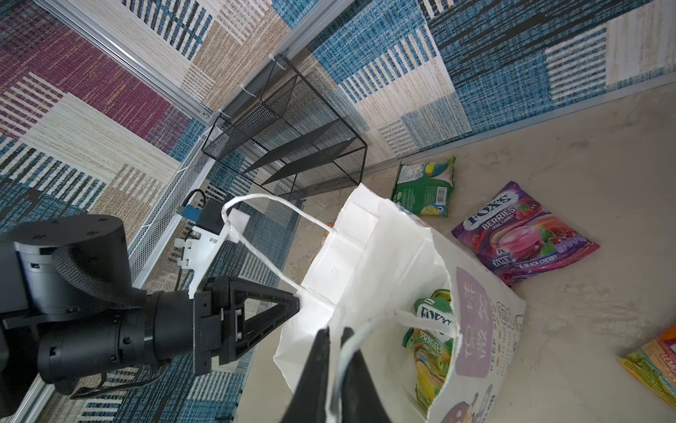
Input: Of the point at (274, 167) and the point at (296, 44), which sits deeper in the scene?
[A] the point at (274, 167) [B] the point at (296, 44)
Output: A
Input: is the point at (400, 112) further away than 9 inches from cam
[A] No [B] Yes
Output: B
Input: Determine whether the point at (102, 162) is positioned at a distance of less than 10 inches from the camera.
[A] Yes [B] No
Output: B
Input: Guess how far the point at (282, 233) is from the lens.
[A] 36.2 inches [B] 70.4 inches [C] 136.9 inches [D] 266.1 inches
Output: A
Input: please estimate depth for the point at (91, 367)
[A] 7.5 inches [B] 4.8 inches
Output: A
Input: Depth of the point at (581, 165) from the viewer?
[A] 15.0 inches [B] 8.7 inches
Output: A
